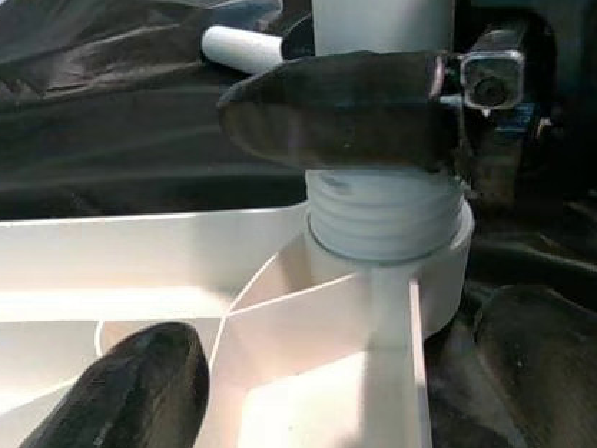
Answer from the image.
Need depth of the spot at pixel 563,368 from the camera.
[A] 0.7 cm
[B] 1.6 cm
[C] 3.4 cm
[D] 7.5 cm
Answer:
[D]
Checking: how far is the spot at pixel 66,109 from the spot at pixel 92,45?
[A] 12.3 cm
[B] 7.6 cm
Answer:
[B]
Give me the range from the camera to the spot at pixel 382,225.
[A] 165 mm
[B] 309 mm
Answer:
[A]
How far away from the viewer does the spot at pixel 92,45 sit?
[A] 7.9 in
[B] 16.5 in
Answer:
[B]
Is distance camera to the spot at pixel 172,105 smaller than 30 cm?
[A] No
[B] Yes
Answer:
[A]
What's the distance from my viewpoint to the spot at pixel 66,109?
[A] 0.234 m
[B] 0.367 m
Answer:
[B]
